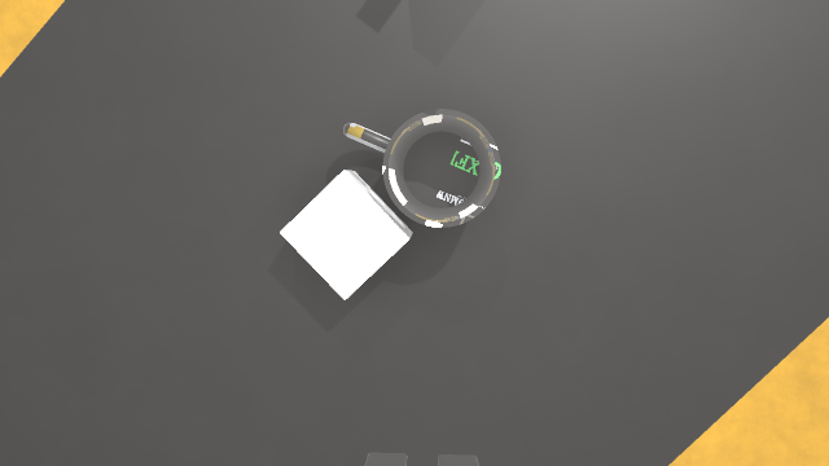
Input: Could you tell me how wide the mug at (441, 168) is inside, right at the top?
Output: 6.7 centimetres
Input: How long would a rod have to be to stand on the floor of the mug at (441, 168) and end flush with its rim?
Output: 6.1 centimetres
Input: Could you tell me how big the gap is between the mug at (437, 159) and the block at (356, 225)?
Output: 1.1 centimetres
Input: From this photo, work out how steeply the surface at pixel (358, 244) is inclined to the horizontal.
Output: 0 degrees
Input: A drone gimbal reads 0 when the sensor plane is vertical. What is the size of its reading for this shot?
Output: 84 degrees
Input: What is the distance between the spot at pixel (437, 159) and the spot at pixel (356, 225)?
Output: 8.1 centimetres
